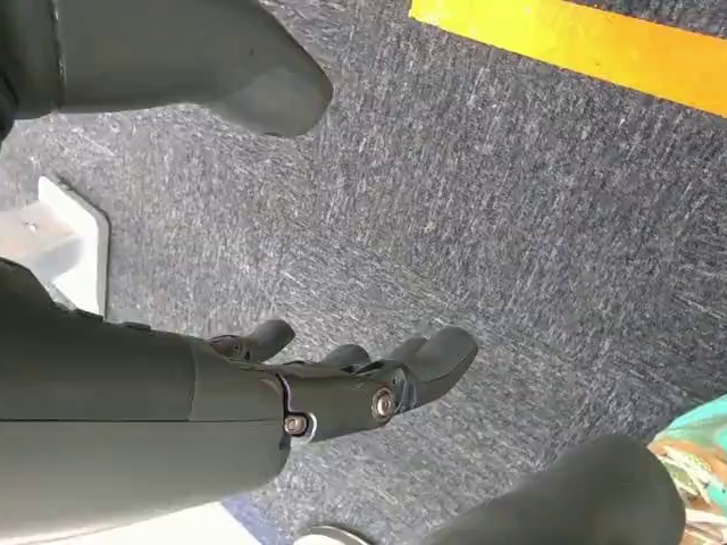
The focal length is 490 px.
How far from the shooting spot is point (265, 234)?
932 millimetres

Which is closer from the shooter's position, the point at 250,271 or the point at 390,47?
the point at 390,47

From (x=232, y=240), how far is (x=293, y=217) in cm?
18.4

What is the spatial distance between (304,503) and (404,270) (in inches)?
25.14

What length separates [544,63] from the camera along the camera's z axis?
59.3 centimetres

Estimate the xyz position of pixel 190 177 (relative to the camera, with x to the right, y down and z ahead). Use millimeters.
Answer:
(-364, -199, 1014)

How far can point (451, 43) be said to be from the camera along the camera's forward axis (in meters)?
0.646

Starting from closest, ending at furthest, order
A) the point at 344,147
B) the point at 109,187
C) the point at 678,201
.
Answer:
1. the point at 678,201
2. the point at 344,147
3. the point at 109,187

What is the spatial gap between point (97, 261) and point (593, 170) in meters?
1.233

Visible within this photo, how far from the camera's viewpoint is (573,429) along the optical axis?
0.698m

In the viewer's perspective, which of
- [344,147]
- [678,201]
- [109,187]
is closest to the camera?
[678,201]

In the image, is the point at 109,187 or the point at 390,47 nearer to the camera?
the point at 390,47

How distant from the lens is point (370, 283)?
824mm

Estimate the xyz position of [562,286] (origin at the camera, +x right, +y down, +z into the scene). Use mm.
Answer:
(259, 19, 653)

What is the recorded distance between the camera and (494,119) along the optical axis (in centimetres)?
64.2

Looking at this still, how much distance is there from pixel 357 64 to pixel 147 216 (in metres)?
0.668

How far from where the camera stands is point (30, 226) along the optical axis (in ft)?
4.315

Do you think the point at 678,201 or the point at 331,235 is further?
the point at 331,235

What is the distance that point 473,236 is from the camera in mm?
702

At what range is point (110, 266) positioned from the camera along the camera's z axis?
1286mm

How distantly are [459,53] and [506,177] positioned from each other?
6.77 inches

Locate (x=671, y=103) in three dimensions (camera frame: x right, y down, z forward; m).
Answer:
(0.329, -0.181, 0.538)

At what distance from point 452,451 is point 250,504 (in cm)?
65.4
